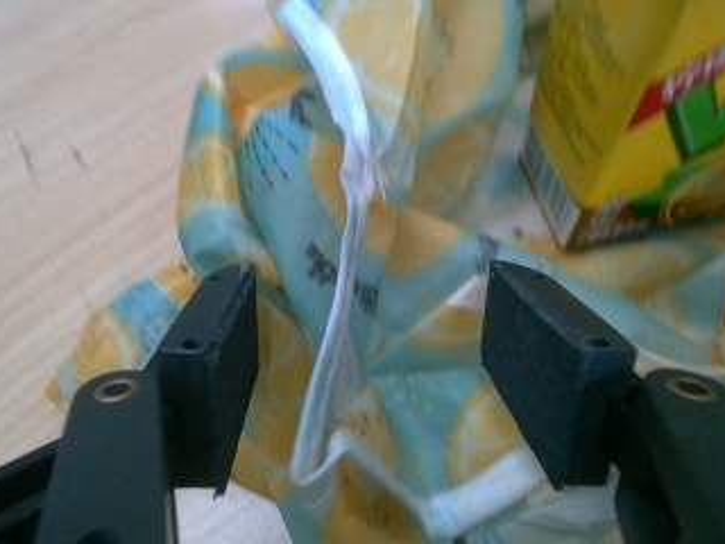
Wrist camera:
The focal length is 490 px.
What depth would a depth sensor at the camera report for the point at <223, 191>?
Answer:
4.0 inches.
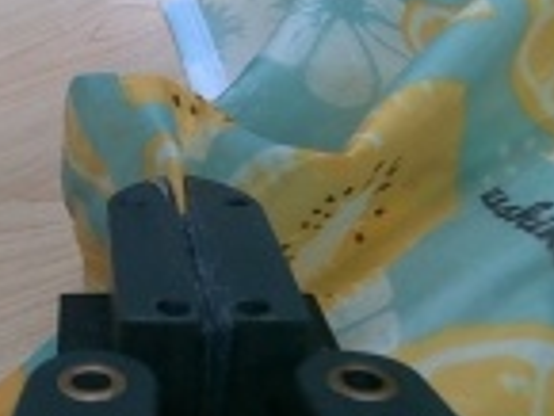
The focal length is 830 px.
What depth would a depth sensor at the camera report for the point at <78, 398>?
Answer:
2.7 inches.
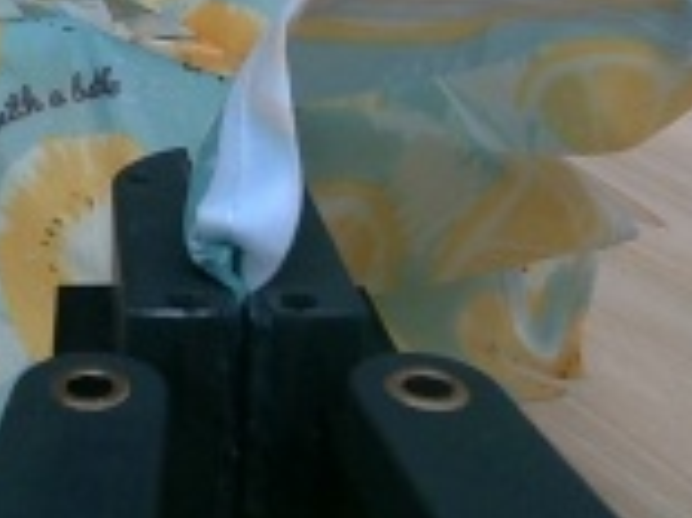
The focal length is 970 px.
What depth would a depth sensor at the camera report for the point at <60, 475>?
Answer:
2.4 inches.
